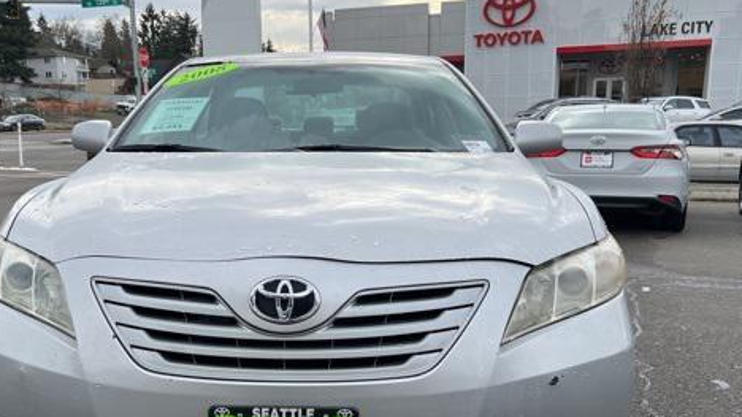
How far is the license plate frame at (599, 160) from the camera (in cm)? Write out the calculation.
Edges: (580, 159), (613, 160)
Actual size: about 32.5 cm
Size in the image = sqrt((613 - 580)^2 + (160 - 159)^2) = 33 px
Focal length: about 790 px
Distance = focal length * actual size / size in the image = 790 * 32.5 / 33 = 778.0 cm
